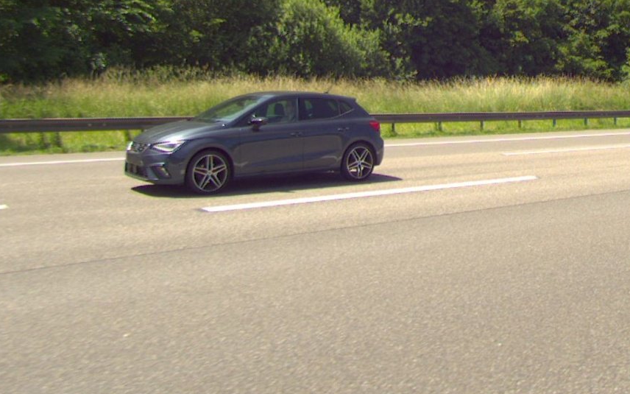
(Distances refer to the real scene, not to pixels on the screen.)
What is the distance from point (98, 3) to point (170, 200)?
84.9 feet

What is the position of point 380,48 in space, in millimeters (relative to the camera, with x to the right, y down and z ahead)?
(3506, -7618, 38614)

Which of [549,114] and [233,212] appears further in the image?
[549,114]

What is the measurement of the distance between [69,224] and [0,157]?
9.24 metres

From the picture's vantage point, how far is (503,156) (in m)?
16.0

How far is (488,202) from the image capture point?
9.47 m

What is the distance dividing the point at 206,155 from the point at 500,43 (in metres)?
37.4

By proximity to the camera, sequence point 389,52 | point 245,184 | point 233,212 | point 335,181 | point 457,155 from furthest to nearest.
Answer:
1. point 389,52
2. point 457,155
3. point 335,181
4. point 245,184
5. point 233,212

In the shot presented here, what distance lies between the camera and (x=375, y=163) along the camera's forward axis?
1221cm

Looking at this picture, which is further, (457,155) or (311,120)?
(457,155)

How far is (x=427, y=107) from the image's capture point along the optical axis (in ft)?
93.4

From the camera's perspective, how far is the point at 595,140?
20.9 m

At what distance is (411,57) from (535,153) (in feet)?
76.4

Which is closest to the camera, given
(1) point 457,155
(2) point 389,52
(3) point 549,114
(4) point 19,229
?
(4) point 19,229

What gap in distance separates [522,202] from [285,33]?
26941 mm

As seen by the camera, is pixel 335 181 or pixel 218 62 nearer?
pixel 335 181

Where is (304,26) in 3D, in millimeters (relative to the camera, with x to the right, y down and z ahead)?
(-518, -7681, 34470)

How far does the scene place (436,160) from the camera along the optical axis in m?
15.1

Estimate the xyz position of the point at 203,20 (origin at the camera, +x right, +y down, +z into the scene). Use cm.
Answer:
(-540, -830, 3655)

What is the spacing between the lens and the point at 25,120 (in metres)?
18.0

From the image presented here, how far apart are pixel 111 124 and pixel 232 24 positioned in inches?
760

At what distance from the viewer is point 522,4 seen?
4519cm

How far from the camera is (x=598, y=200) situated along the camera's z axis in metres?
9.51
